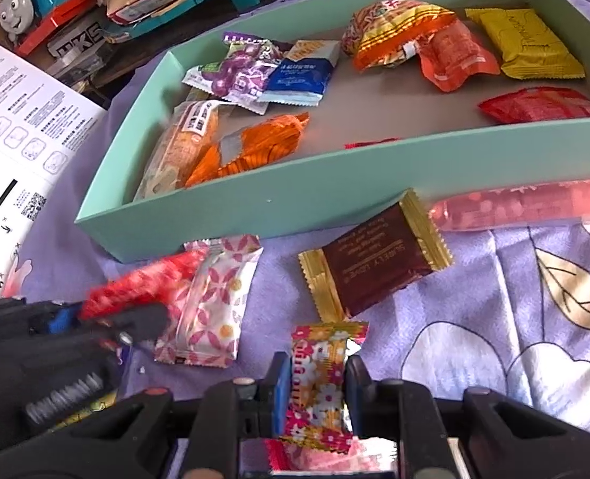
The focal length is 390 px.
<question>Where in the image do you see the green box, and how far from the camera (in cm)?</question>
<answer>(356, 205), 22.0 cm</answer>
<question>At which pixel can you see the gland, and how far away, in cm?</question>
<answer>Not in view.</answer>
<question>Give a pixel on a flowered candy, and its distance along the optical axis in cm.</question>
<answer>(319, 385), 14.1 cm</answer>
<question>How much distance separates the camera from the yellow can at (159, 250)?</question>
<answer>Not in the image.</answer>
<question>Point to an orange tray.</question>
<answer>Not in frame.</answer>
